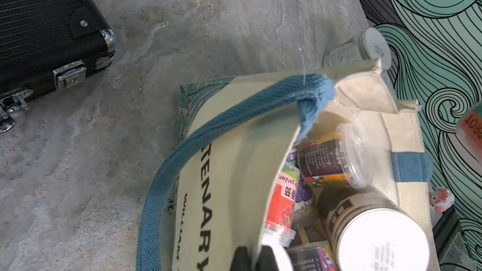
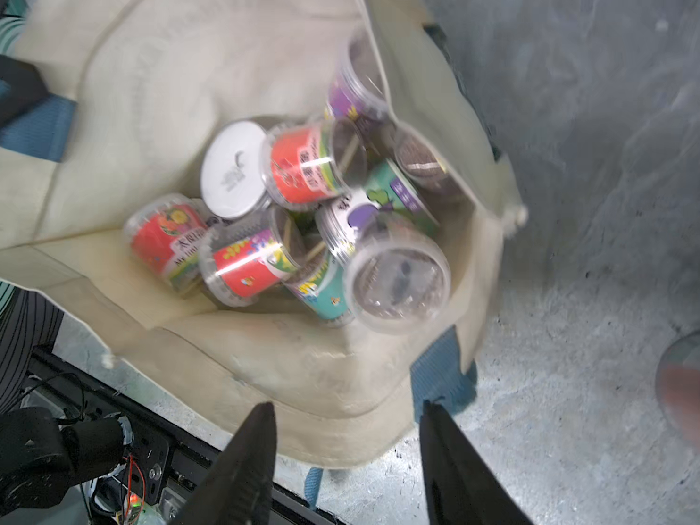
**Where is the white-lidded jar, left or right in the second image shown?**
Left

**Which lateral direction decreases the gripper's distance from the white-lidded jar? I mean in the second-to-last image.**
Right

